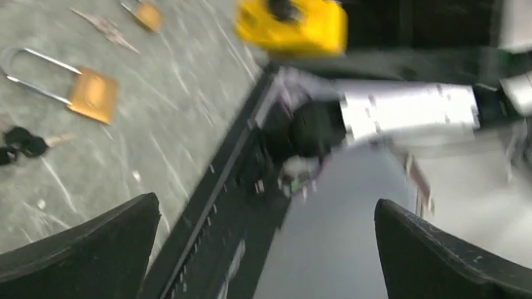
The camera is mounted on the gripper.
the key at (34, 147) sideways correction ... left by 0.244 metres
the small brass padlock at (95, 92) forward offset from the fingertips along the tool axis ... 0.249 metres
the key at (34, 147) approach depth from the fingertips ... 0.167 metres
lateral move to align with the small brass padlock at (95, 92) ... left by 0.208 metres
